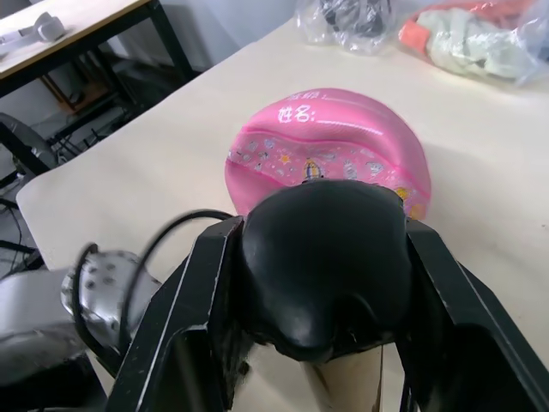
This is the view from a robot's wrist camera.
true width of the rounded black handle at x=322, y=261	3.3 cm
